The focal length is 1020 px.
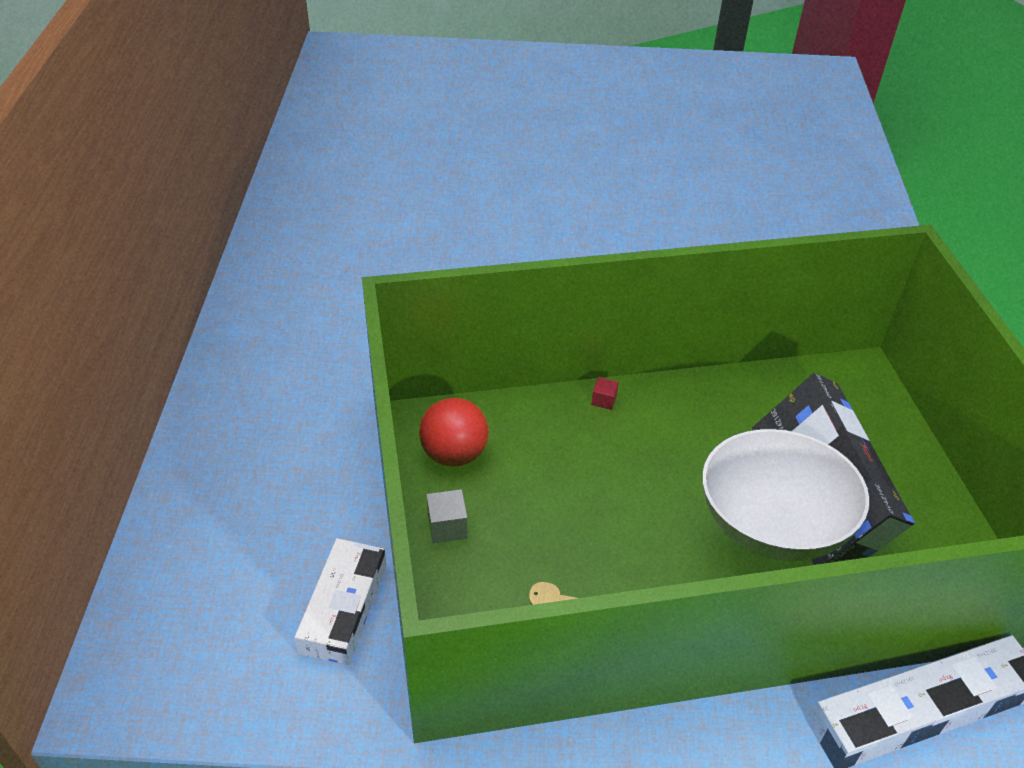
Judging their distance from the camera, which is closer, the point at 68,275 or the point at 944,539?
the point at 68,275

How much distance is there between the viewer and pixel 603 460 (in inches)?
41.84

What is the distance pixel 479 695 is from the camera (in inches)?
31.83

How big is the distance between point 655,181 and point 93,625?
0.910m

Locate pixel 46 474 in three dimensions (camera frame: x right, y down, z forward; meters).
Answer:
(-0.380, 0.074, 0.836)

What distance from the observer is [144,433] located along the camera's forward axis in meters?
1.049

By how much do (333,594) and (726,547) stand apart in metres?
0.376

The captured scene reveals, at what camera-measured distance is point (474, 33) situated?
126.91 inches

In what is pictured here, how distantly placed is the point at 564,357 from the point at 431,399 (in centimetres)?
15.2

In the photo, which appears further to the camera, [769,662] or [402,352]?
[402,352]

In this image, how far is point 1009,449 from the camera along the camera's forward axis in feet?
3.191

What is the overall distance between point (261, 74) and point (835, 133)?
83.5 centimetres

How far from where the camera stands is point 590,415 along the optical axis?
1.106m

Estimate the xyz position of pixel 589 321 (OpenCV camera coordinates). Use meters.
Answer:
(0.082, -0.066, 1.080)

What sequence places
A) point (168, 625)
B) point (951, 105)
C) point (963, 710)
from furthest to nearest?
point (951, 105), point (168, 625), point (963, 710)

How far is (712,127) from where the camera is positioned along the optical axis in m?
1.520

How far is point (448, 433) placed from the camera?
100.3 cm
